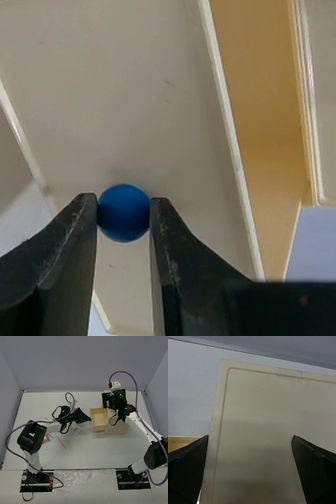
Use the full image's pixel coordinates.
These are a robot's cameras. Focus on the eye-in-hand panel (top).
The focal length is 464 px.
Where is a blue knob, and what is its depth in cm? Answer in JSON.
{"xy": [123, 213], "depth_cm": 14.4}
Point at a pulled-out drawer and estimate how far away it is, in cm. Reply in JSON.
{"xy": [110, 87], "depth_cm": 13.4}
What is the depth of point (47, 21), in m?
0.131
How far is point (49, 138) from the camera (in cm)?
15.5
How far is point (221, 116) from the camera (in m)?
0.125
